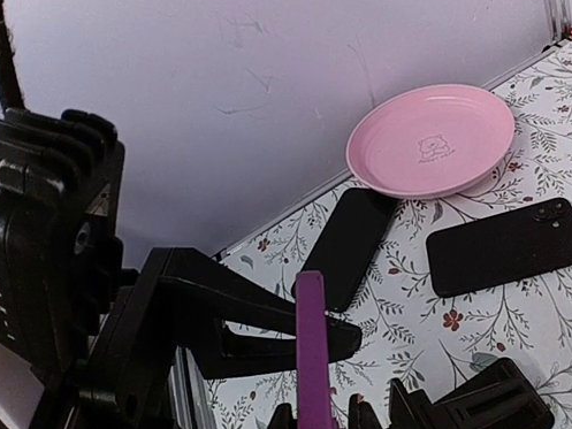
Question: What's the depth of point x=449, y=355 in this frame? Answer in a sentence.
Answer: It's roughly 28.2 cm from the lens.

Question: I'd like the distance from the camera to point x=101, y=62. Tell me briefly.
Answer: About 39.2 cm.

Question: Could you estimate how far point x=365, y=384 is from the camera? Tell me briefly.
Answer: Approximately 30.4 cm.

